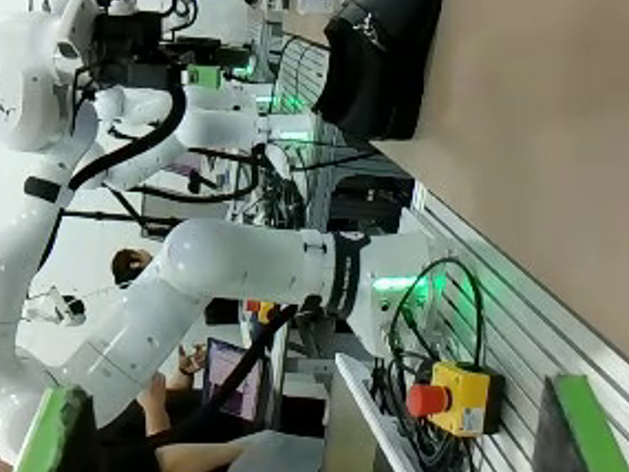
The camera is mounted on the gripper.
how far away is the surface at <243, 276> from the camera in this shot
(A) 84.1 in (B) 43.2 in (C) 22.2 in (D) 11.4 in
(B)
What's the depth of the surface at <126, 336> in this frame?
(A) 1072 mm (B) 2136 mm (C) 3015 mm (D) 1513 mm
(A)
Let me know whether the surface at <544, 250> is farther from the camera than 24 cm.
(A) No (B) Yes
(B)
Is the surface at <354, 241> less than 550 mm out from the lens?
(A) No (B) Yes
(A)
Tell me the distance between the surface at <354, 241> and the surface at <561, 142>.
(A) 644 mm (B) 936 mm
(A)
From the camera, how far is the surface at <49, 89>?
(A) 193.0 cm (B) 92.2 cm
(B)
